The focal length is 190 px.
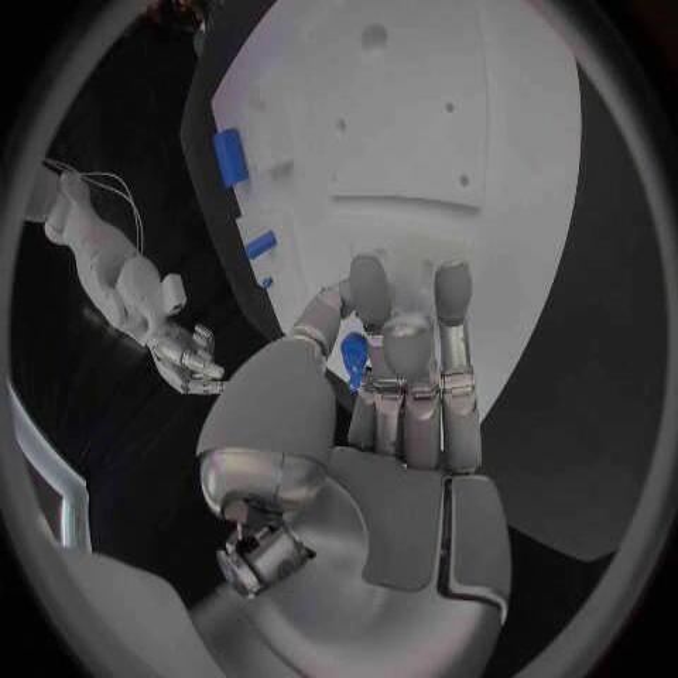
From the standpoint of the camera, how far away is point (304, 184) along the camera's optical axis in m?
0.153

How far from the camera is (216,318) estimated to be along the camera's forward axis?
1.149 metres

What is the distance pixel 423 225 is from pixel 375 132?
0.181ft

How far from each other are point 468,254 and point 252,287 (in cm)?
44.1

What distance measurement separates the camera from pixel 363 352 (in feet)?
0.669

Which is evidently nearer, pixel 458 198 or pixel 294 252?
pixel 458 198

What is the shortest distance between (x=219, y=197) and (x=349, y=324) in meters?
0.348

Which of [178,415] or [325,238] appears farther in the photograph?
[178,415]

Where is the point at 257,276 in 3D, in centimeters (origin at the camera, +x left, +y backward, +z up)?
(14.6, -30.6, 8.5)

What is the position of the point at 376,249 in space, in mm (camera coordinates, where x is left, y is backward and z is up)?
(-24, -134, 52)

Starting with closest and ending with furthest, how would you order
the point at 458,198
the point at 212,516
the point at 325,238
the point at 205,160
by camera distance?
the point at 458,198, the point at 325,238, the point at 205,160, the point at 212,516

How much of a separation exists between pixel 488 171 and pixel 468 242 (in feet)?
0.116

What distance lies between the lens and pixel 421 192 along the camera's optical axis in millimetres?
93

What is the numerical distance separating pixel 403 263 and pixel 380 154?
0.059 m

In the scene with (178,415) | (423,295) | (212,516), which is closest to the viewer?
(423,295)

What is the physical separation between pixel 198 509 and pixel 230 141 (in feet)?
3.120

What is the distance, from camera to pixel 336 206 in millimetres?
145

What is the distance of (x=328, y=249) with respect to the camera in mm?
175

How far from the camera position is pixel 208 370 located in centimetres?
25.5

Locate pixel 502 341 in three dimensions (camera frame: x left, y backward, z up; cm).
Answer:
(-11.1, -10.7, -0.2)

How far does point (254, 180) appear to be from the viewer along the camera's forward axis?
19.6cm

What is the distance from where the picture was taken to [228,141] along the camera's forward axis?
15.7 centimetres

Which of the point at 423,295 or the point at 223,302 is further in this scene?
the point at 223,302
